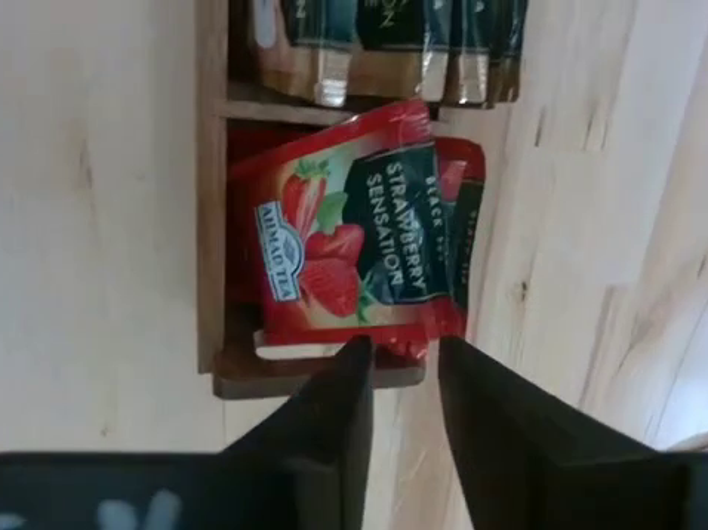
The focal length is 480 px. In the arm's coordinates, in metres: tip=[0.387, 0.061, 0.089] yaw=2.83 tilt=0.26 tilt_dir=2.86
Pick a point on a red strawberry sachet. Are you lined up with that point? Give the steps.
Red strawberry sachet: at (339, 202)
Going straight down, the gripper lands at: (374, 304)
Gap right in the picture ≈ -0.007 m
Gap up in the picture ≈ 0.027 m
Picture right, in the arm's axes = (cos(yaw), sin(yaw)) = (cos(2.83), sin(2.83)) = (-0.952, 0.307)
Picture up, in the arm's axes = (-sin(yaw), cos(yaw)) = (-0.307, -0.952)
Move = gap right * picture right + gap up * picture up = -0.007 * (-0.952, 0.307) + 0.027 * (-0.307, -0.952) = (-0.002, -0.028) m
Goal = tip + move = (0.387, 0.061) + (-0.002, -0.028) = (0.385, 0.033) m
Distance to move = sqrt((-0.002)^2 + (-0.028)^2) = 0.028 m
Lined up (within 0.02 m)? 0.028 >= 0.02, so no
